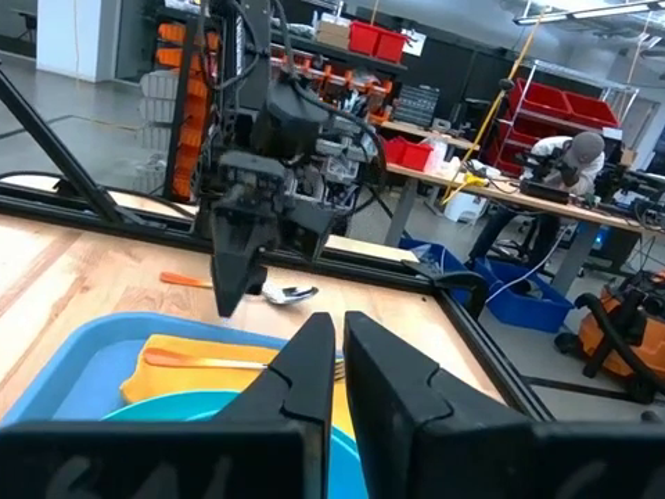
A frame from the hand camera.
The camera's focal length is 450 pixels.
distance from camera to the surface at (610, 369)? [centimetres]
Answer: 246.7 cm.
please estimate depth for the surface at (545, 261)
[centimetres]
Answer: 308.3 cm.
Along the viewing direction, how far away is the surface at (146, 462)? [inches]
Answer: 1.3 in.
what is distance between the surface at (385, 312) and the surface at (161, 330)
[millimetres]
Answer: 318 mm.
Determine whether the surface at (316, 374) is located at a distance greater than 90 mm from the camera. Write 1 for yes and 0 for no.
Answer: 0
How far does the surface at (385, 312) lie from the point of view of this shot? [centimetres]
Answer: 64.0 cm.
